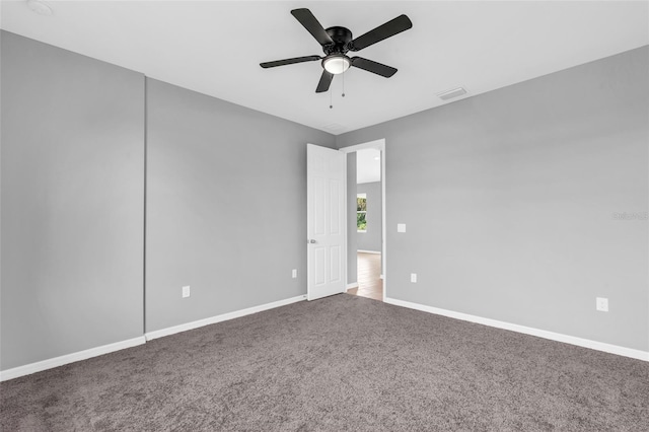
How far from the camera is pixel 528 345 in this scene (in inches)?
111

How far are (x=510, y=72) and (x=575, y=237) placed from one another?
177 centimetres

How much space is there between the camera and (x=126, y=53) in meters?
2.63

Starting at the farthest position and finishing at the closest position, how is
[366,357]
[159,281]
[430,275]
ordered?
1. [430,275]
2. [159,281]
3. [366,357]

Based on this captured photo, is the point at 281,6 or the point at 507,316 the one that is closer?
the point at 281,6

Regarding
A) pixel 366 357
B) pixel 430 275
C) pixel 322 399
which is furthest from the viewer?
pixel 430 275

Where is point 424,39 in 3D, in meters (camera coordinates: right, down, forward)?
(0.82, -1.46, 2.42)

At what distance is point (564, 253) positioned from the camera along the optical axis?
2924 mm

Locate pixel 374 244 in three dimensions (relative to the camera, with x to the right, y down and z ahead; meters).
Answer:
(1.90, 1.10, 11.13)

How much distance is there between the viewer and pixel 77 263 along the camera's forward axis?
2592 millimetres

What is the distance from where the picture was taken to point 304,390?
2.09 metres

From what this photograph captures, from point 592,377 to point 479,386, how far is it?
0.94 meters

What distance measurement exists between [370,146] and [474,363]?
3251mm

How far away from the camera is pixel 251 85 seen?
326 cm

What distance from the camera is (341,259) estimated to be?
4.88 meters

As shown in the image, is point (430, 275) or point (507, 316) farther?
point (430, 275)

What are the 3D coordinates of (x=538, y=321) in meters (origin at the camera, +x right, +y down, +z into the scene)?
(2.24, 1.10, 3.06)

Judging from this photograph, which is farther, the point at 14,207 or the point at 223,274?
the point at 223,274

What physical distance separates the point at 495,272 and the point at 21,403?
4.26 meters

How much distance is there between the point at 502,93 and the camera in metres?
3.32

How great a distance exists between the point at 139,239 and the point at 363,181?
29.4 ft

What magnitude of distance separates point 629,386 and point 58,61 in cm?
519

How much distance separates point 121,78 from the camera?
9.35 ft
